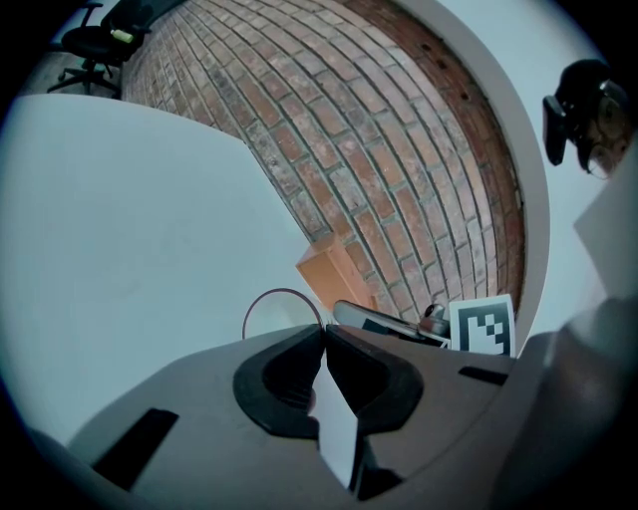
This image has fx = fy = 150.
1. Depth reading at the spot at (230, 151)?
Approx. 9.8 inches.
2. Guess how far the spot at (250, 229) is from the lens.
Approx. 8.3 inches.
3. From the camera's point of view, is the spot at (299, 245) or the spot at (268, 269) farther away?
The spot at (299, 245).
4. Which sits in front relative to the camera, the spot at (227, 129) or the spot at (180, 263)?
The spot at (180, 263).
